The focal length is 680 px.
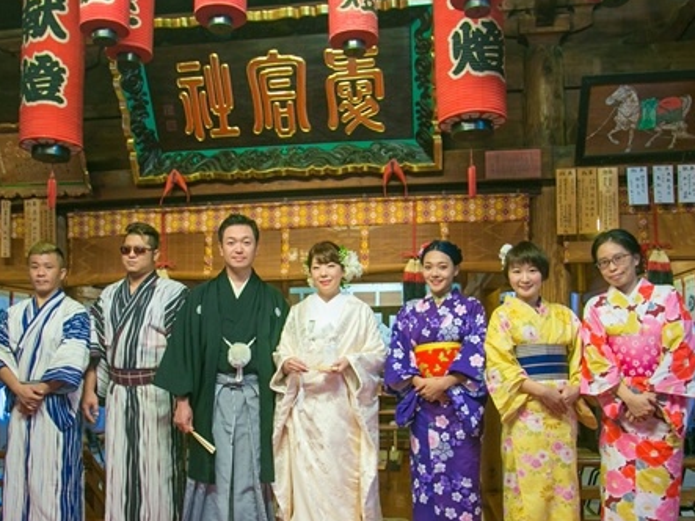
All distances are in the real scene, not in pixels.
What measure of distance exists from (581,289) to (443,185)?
2.84 metres

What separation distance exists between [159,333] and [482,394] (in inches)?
85.2

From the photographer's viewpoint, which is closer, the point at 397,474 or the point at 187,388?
the point at 187,388

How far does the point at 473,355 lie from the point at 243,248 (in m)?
1.59

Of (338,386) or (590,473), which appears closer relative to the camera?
(338,386)

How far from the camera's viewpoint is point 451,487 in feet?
12.6

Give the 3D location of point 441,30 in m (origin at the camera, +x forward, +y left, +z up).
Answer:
(4.60, -0.61, 1.48)

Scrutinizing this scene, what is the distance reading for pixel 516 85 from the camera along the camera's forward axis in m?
6.09

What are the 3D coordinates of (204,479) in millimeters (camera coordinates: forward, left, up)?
(4069, 894, -1368)

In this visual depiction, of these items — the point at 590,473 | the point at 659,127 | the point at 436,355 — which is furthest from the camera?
the point at 590,473

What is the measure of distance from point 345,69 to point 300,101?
431 millimetres

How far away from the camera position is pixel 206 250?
231 inches

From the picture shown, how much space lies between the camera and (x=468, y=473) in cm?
384

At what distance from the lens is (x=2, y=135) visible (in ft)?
19.5

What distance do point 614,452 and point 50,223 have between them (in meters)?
4.83

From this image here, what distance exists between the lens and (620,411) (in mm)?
3777

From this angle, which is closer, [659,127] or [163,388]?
[163,388]

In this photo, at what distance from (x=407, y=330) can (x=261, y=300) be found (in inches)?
38.3

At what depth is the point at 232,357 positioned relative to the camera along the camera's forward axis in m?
4.16

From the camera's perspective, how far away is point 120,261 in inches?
233

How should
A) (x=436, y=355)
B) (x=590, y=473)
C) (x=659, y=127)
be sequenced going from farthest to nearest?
(x=590, y=473), (x=659, y=127), (x=436, y=355)

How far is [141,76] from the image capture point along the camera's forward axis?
558 cm

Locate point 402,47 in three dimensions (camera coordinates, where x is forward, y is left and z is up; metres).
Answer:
(5.34, -0.41, 1.60)
